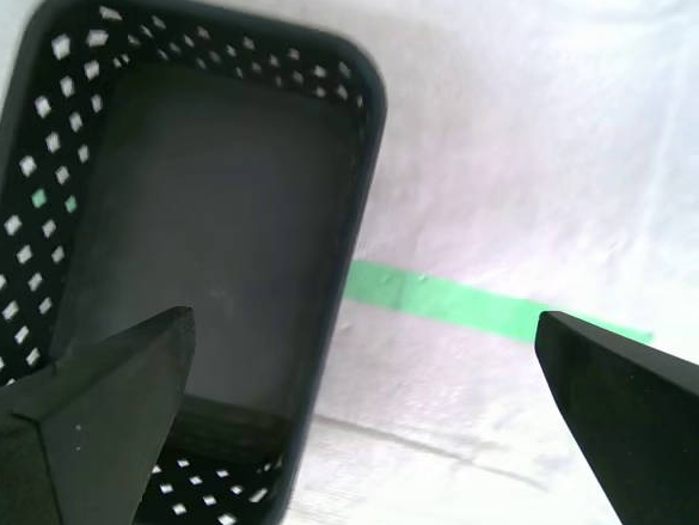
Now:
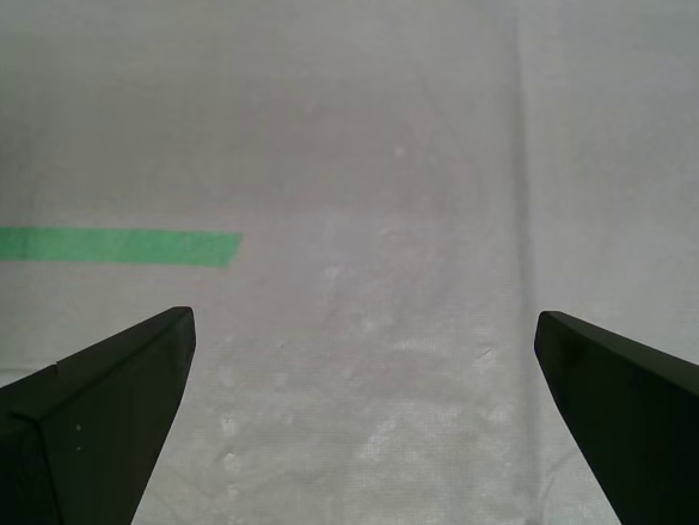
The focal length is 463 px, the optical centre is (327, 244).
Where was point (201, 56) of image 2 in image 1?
[640, 99]
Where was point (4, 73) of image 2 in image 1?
[397, 72]
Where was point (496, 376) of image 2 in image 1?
out of view
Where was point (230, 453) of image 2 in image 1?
out of view
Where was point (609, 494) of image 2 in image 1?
on the gripper
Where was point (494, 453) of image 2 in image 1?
out of view
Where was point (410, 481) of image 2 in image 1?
out of view
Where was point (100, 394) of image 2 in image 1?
on the gripper
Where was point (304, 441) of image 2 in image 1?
out of view
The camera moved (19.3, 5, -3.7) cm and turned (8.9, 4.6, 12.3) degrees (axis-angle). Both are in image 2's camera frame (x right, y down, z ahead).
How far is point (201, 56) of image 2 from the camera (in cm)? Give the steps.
In image 1: (640, 99)
Lens distortion: small
With the camera's turn undone = (640, 99) rotated by (-8.9, -4.6, -12.3) degrees = (550, 126)
Disparity in x = 550 - 201 = 349 px
Pixels from centre = 550 - 327 = 223 px
Depth = (focal length * move right - pixels from centre * move ahead) / disparity = (463 * 19.3 - 223 * (-3.7)) / 349 = (8935.9 - (-825.1)) / 349 = 9761 / 349 = 28.0 cm
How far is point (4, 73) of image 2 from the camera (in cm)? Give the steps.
In image 1: (397, 72)
Lens distortion: small
With the camera's turn undone = (397, 72) rotated by (-8.9, -4.6, -12.3) degrees = (329, 144)
Disparity in x = 329 - 4 = 325 px
Pixels from centre = 329 - 327 = 2 px
Depth = (focal length * move right - pixels from centre * move ahead) / disparity = (463 * 19.3 - 2 * (-3.7)) / 325 = (8935.9 - (-7.4)) / 325 = 8943.3 / 325 = 27.5 cm
